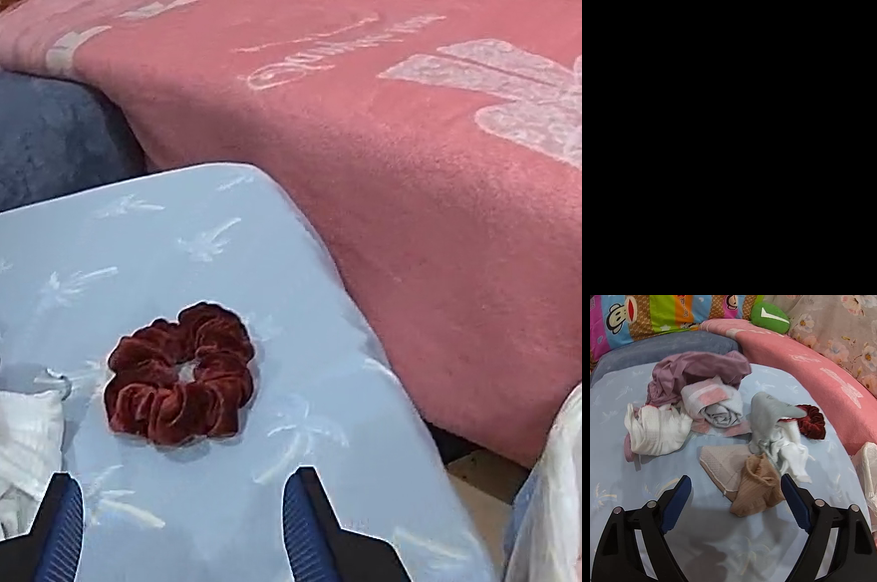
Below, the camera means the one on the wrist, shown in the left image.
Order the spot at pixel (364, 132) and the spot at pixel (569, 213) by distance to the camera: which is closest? The spot at pixel (569, 213).
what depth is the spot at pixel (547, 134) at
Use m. 0.403m.
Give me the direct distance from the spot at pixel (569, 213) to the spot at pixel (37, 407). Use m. 0.321m.
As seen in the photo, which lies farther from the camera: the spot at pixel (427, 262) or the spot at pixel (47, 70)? The spot at pixel (47, 70).
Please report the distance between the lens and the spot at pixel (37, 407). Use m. 0.266m.
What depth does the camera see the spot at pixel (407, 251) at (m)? 0.461m.
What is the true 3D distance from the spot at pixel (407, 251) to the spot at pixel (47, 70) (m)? 0.613m.
